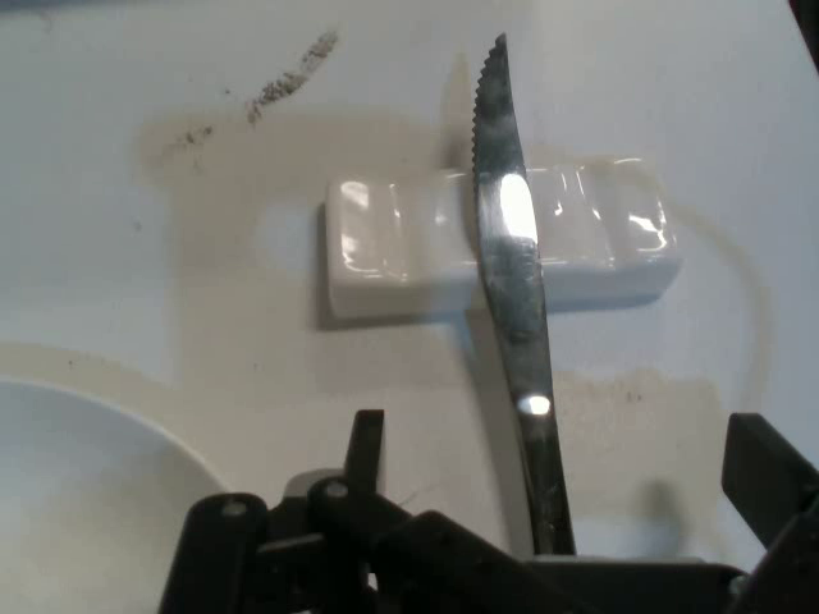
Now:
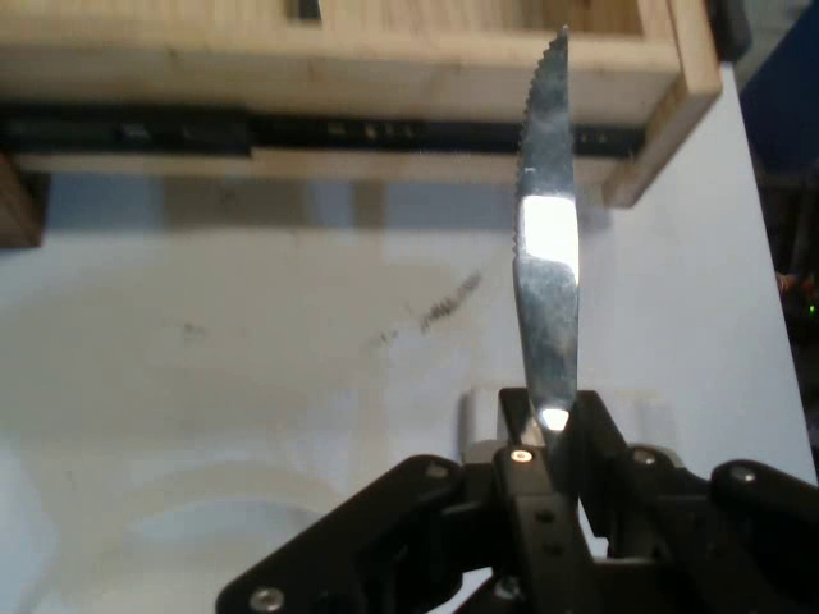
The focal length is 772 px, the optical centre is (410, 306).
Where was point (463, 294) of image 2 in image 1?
[314, 66]
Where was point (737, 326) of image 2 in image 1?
[731, 58]
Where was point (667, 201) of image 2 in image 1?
out of view
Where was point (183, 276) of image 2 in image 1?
out of view
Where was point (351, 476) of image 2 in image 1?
[142, 343]
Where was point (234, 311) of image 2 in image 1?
out of view
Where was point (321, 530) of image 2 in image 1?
on the gripper
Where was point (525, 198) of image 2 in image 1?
moved
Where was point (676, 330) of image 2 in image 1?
[639, 75]
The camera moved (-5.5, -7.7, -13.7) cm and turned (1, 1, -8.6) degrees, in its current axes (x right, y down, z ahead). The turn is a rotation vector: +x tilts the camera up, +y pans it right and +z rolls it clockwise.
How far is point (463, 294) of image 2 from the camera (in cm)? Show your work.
In image 1: (314, 66)
Lens distortion: small
Without the rotation = (314, 66) rotated by (-1, -1, 8.6) degrees = (337, 68)
Shift in y = 68 - 294 = -226 px
Pixels from centre = 68 - 306 = -238 px
Depth = (focal length · move down - pixels from centre · move ahead) / shift = (772 · (-7.7) - (-238) · (-13.7)) / (-226) = (-5944.4 - 3260.6) / (-226) = -9205 / (-226) = 40.7 cm
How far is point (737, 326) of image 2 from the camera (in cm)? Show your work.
In image 1: (731, 58)
Lens distortion: small
Without the rotation = (731, 58) rotated by (-1, -1, 8.6) degrees = (746, 124)
Shift in y = 124 - 326 = -202 px
Pixels from centre = 124 - 306 = -182 px
Depth = (focal length · move down - pixels from centre · move ahead) / shift = (772 · (-7.7) - (-182) · (-13.7)) / (-202) = (-5944.4 - 2493.4) / (-202) = -8437.8 / (-202) = 41.8 cm
